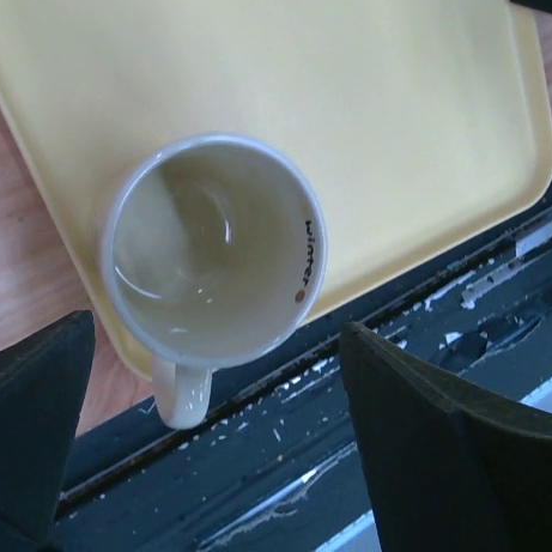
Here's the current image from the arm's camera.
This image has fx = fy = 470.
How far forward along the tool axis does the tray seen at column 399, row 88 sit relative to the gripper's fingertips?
about 19.0 cm

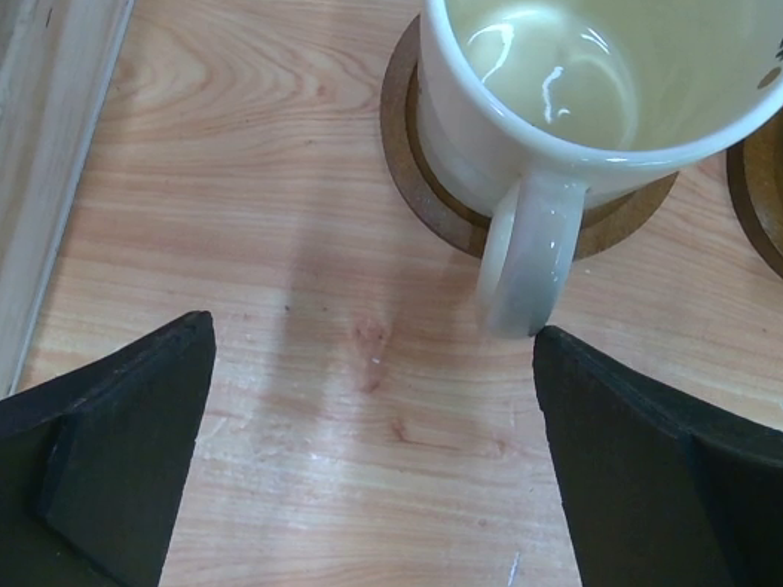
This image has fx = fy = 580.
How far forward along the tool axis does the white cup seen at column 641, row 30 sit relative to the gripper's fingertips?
about 9.0 cm

